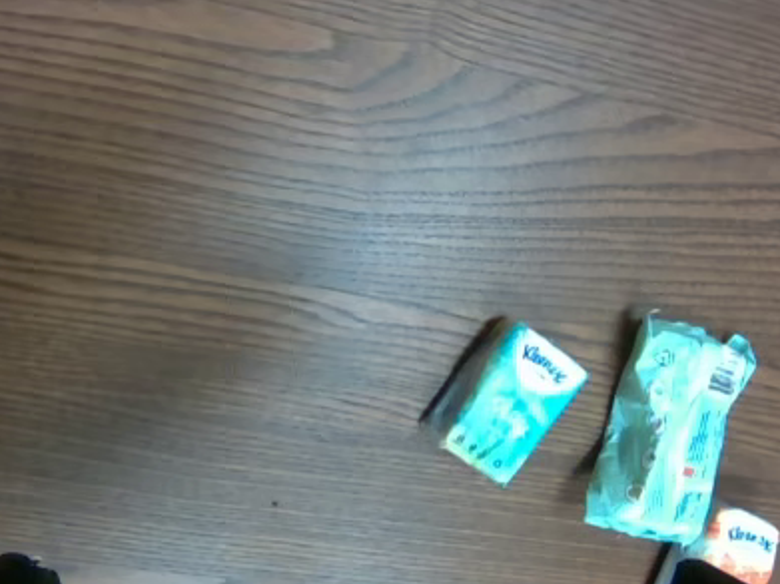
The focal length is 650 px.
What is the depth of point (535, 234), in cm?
34.2
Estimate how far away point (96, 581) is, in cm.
33.7
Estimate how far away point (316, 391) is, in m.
0.34
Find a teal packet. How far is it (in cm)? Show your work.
Position in the image: (687, 373)
Opposite edges: (637, 534), (701, 329)
Apparent size = sqrt((701 - 637)**2 + (534 - 329)**2) = 215 px
Real size ~ 11.5 cm
Distance from the camera = focal length * real size / apparent size = 650 * 11.5 / 215 = 34.8 cm
